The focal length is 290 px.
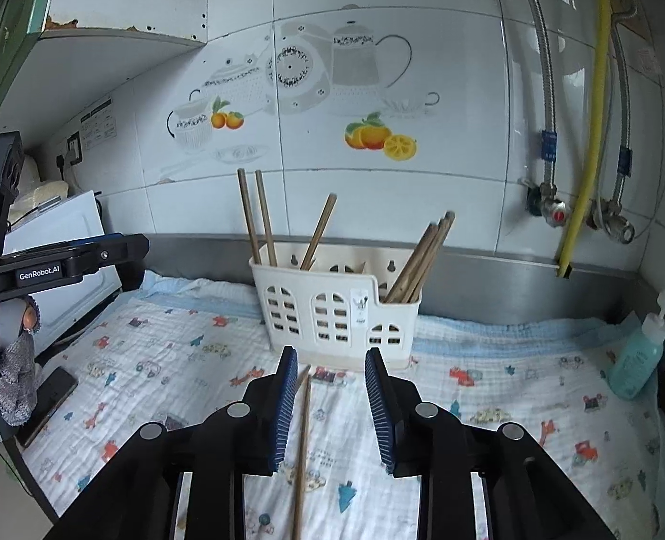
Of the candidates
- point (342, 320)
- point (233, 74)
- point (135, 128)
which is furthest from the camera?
point (135, 128)

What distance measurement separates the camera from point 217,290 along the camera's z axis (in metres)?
0.498

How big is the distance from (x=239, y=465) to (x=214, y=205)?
49.8cm

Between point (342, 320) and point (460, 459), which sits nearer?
point (460, 459)

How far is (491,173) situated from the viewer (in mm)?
349

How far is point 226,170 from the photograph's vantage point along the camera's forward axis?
0.451 metres

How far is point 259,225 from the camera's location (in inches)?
19.08

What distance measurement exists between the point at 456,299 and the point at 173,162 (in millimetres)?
548

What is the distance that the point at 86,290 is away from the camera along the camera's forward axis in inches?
18.29

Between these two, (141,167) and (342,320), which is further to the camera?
(141,167)

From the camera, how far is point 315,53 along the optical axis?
33.1 cm

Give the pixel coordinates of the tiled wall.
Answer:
[377,187]

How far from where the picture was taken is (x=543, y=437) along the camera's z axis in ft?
0.739

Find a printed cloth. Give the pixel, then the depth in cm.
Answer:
(496, 387), 30.6 cm

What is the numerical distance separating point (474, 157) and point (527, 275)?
0.190m

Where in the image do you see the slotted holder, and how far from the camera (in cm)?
[334, 306], 31.6 cm

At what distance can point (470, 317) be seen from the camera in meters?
0.425

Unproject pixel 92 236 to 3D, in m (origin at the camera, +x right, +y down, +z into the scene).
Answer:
(-0.511, -0.079, 0.470)

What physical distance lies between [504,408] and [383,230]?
0.297 meters

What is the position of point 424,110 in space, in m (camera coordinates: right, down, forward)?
(0.122, -0.213, 0.337)
